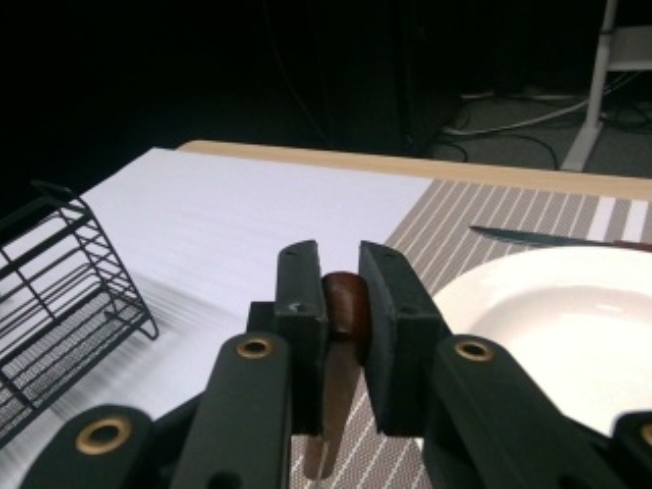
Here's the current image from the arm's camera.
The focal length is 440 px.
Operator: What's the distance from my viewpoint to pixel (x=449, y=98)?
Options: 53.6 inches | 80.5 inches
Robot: 80.5 inches
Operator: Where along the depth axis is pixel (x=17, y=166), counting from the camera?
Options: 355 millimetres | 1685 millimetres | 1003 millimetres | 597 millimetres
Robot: 1003 millimetres
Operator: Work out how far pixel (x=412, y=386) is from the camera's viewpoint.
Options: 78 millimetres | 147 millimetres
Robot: 78 millimetres
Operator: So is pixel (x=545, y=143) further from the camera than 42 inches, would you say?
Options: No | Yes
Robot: Yes
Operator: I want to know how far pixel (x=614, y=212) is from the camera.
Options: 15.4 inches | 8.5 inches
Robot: 15.4 inches
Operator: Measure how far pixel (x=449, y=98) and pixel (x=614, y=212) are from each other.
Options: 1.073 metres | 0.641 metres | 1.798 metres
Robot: 1.798 metres
